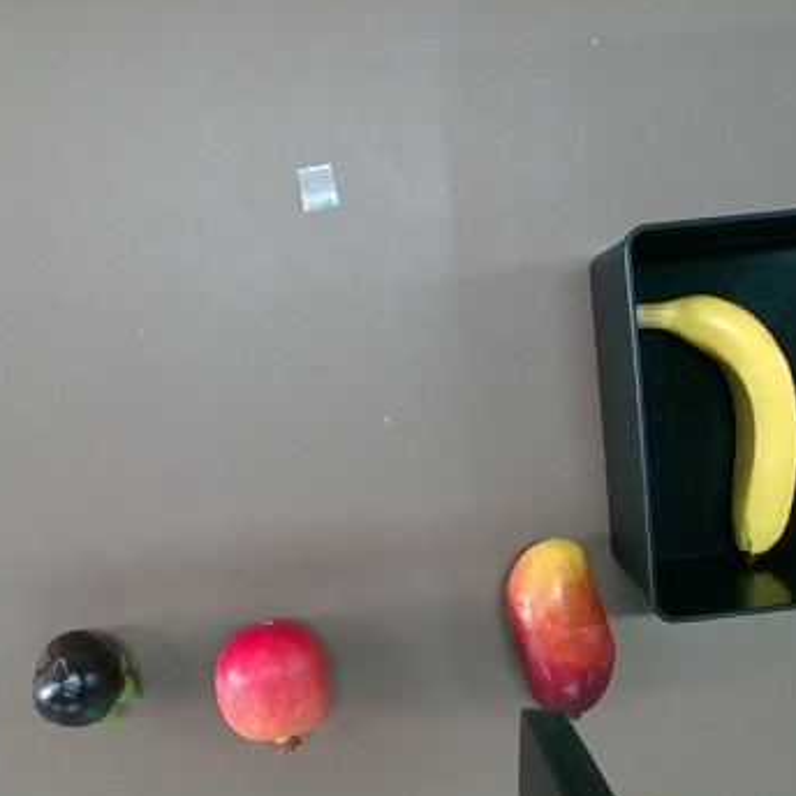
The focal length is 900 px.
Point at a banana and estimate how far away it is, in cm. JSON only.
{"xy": [713, 325], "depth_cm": 59.2}
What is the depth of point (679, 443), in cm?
63.4
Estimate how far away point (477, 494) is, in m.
0.634
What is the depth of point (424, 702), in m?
0.643
